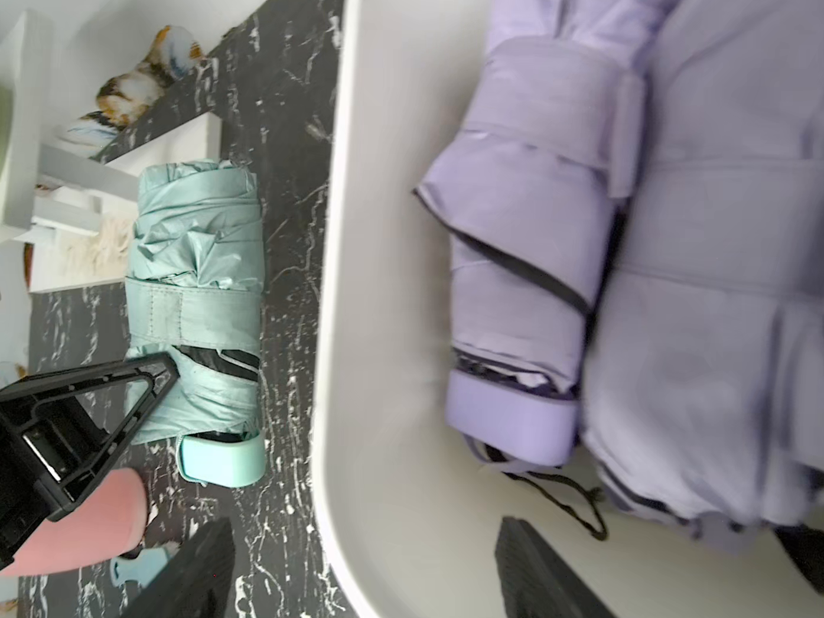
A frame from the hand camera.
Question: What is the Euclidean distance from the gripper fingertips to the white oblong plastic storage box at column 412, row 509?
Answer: 6.3 centimetres

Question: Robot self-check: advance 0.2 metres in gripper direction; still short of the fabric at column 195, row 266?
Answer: no

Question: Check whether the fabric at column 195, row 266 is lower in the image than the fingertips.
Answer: no

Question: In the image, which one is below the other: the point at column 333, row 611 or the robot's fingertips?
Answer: the point at column 333, row 611

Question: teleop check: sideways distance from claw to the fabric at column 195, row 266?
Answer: left by 9.3 centimetres

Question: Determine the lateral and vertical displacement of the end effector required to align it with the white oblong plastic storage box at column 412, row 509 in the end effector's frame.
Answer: right by 1.7 centimetres; down by 4.3 centimetres

